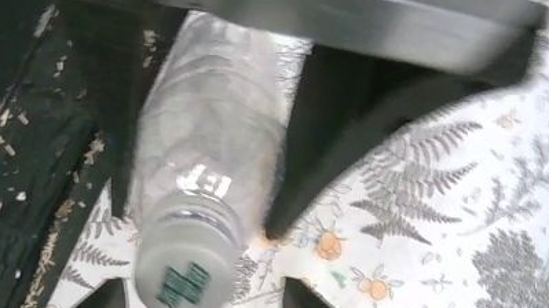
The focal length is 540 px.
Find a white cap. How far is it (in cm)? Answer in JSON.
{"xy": [186, 257], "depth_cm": 14.9}
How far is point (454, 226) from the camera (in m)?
0.372
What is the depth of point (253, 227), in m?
0.194
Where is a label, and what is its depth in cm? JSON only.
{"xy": [179, 288], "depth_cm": 15.4}
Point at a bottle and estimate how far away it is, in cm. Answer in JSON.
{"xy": [213, 116], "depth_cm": 19.0}
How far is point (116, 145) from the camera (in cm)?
16.7
